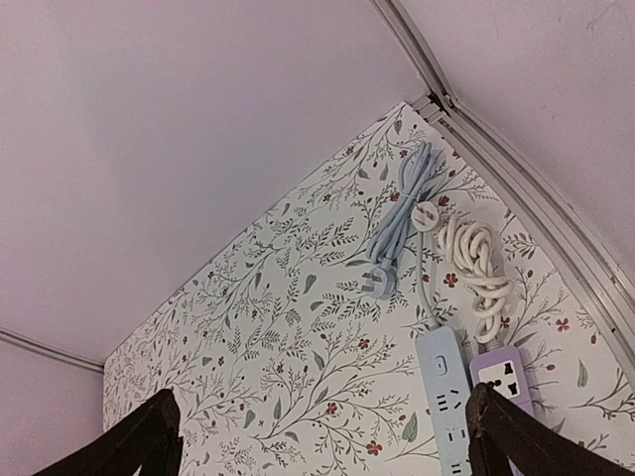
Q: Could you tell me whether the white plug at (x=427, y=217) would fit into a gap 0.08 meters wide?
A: yes
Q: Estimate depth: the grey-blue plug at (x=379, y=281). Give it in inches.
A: 15.2 inches
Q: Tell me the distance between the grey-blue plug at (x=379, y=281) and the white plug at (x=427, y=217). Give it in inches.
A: 3.6 inches
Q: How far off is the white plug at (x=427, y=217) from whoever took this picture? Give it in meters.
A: 0.359 meters
